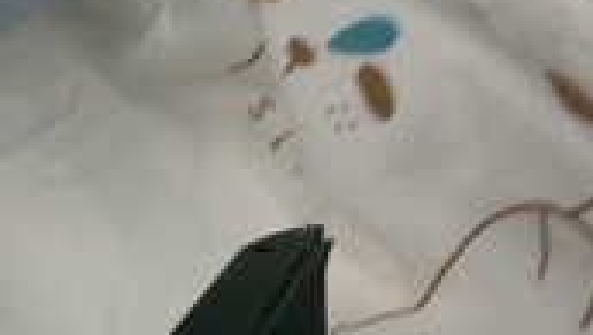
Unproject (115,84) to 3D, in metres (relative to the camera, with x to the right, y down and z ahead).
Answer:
(-0.055, -0.026, 0.258)

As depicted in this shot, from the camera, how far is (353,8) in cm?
17.6

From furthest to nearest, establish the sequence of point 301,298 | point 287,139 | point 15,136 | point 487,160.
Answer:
point 15,136, point 287,139, point 487,160, point 301,298

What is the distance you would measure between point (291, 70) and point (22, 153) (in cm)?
11.1

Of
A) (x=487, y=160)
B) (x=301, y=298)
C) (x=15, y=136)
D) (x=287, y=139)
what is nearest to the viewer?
(x=301, y=298)

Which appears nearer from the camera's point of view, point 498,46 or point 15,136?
point 498,46

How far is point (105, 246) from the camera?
22.1 centimetres

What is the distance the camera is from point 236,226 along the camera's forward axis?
0.689 feet

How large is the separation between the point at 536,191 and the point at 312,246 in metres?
0.065

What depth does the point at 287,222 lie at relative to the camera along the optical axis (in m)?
0.204

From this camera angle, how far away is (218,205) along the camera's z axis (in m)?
0.216

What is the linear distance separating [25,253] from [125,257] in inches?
1.24

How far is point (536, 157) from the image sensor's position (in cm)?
14.6

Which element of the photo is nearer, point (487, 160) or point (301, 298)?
point (301, 298)

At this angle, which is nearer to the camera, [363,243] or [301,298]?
[301,298]

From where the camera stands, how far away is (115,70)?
0.261 meters

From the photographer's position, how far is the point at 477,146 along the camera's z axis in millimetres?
152

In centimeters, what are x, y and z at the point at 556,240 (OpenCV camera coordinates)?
(4.9, 1.4, 13.6)

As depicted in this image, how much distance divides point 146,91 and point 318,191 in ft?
0.321

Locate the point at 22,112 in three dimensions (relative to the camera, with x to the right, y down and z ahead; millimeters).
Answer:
(-85, -17, 263)

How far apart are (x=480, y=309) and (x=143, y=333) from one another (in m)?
0.097

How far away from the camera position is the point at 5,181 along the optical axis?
0.248 metres

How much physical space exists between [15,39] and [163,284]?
0.124 m
